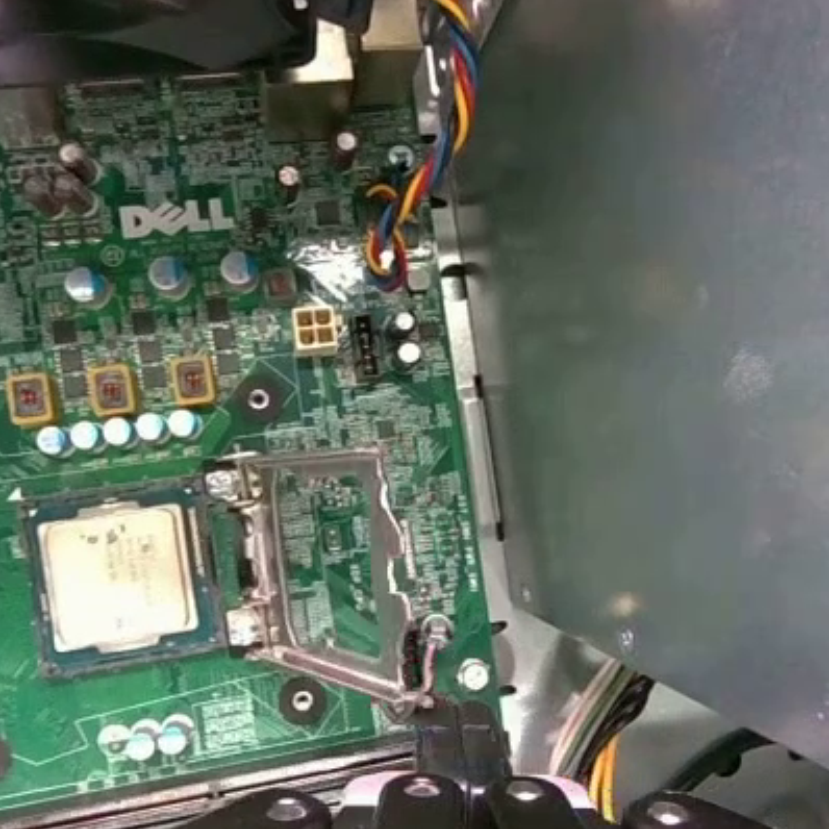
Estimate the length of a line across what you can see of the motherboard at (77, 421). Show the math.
Physical span ≈ 15.6 cm
Endpoints: (43, 146), (124, 790)
Span in pixels = √((124 − 43)² + (790 − 146)²) = 649 px
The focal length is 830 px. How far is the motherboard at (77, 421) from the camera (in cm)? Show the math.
Distance from the camera = focal length × physical span ÷ span in pixels = 830 × 15.6 ÷ 649 = 20.0 cm
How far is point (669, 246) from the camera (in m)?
0.113
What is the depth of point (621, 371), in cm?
13.5
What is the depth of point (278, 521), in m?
0.203
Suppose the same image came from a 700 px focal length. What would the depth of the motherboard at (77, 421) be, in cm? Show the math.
Distance from the camera = focal length × physical span ÷ span in pixels = 700 × 15.6 ÷ 649 = 16.8 cm
